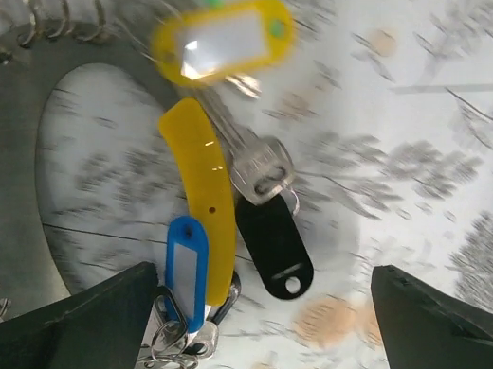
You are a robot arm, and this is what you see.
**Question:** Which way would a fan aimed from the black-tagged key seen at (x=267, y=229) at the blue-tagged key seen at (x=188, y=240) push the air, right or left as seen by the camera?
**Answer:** left

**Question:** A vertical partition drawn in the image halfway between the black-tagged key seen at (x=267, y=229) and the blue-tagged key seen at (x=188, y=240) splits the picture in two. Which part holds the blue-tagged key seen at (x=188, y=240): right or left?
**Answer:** left

